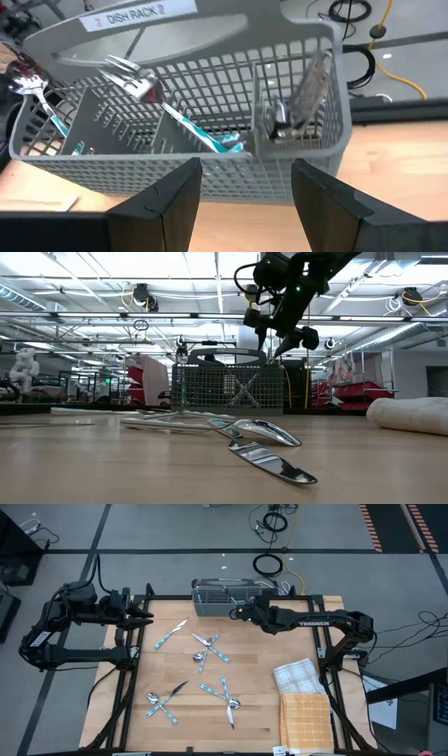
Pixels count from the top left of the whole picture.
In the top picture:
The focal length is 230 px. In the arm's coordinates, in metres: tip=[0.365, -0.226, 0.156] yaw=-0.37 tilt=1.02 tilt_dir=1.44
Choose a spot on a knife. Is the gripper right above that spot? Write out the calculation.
Knife: at (312, 88)
Going straight down, the gripper lands at: (291, 231)
Error right in the image ≈ 0.043 m
Error up in the image ≈ 0.074 m
Image right, in the arm's axes = (cos(yaw), sin(yaw)) = (cos(-0.37), sin(-0.37)) = (0.932, -0.362)
Image up, in the arm's axes = (-sin(yaw), cos(yaw)) = (0.362, 0.932)
Move = error right * image right + error up * image up = 0.043 * (0.932, -0.362) + 0.074 * (0.362, 0.932) = (0.067, 0.053) m
New position = tip + move = (0.365, -0.226) + (0.067, 0.053) = (0.432, -0.173) m
Length of the move = sqrt(0.067^2 + 0.053^2) = 0.085 m
Lined up (within 0.02 m)? 0.085 >= 0.02, so no
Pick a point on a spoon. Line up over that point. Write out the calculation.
Spoon: at (25, 73)
Going straight down, the gripper lands at: (291, 231)
Error right in the image ≈ -0.219 m
Error up in the image ≈ 0.127 m
Image right, in the arm's axes = (cos(yaw), sin(yaw)) = (cos(-0.37), sin(-0.37)) = (0.932, -0.362)
Image up, in the arm's axes = (-sin(yaw), cos(yaw)) = (0.362, 0.932)
Move = error right * image right + error up * image up = -0.219 * (0.932, -0.362) + 0.127 * (0.362, 0.932) = (-0.158, 0.198) m
New position = tip + move = (0.365, -0.226) + (-0.158, 0.198) = (0.207, -0.028) m
Length of the move = sqrt((-0.158)^2 + 0.198^2) = 0.253 m
Lined up before the move (within 0.02 m)? 0.253 >= 0.02, so no
